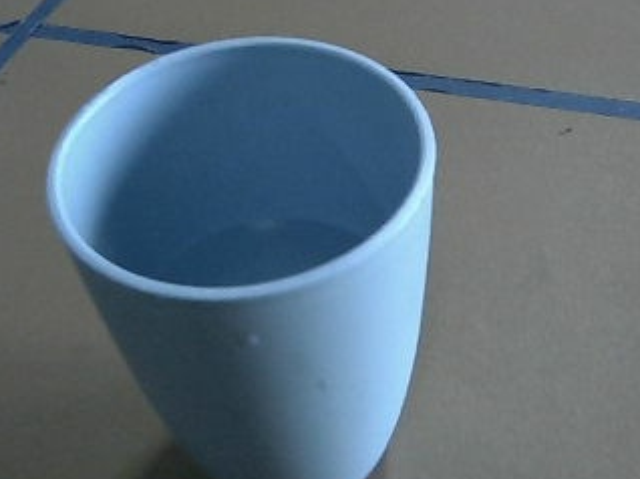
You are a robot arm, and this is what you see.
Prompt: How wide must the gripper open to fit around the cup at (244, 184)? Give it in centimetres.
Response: I'd estimate 7.1 cm.

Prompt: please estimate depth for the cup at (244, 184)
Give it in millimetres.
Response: Approximately 241 mm.

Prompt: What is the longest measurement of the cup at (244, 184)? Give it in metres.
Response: Around 0.112 m, longest side.

